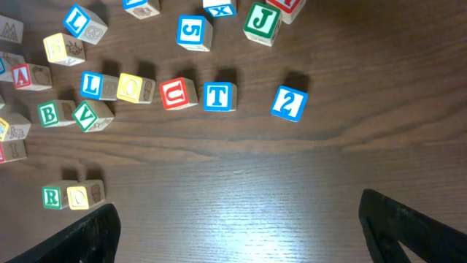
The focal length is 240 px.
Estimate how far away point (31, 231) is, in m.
0.367
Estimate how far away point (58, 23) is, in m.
0.324
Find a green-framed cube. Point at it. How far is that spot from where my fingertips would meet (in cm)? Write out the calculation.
Where the fingertips would meet: pixel (230, 217), depth ~ 9.5 cm
Green-framed cube: pixel (55, 109), depth ~ 30.0 cm
Forward = object depth - fingertip depth = 30.0 - 9.5 = 20.5 cm
Right of the fingertips ~ -22.4 cm
Down from the fingertips ~ -6.1 cm
Total distance = sqrt(forward**2 + right**2 + down**2) = sqrt(20.5**2 + (-22.4)**2 + (-6.1)**2) = 31.0 cm
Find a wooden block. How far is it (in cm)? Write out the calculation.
Pixel: (63, 47)
Edge pixels: (60, 33), (68, 66)
Size in pixels = sqrt((68 - 60)**2 + (66 - 33)**2) = 34 px
Actual size ~ 4.3 cm
Depth = focal length * actual size / size in pixels = 240 * 4.3 / 34 = 30.4 cm
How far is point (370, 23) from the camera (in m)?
0.241
